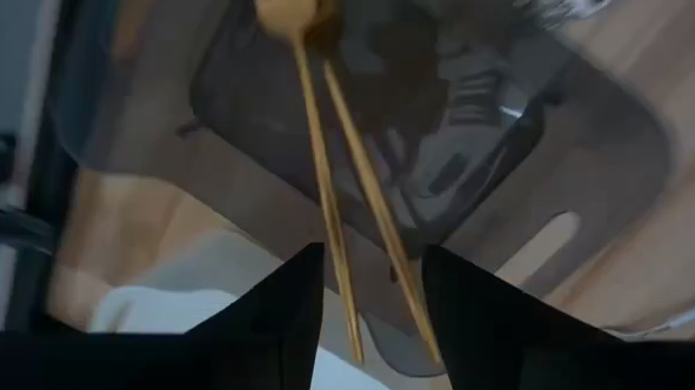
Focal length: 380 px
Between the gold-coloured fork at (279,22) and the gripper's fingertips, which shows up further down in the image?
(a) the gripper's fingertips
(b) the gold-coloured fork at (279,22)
a
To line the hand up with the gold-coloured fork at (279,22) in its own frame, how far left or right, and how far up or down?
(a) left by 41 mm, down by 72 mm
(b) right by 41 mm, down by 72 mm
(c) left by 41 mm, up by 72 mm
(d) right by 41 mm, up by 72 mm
c
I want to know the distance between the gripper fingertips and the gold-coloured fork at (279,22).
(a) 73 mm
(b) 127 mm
b
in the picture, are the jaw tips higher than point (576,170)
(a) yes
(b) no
b
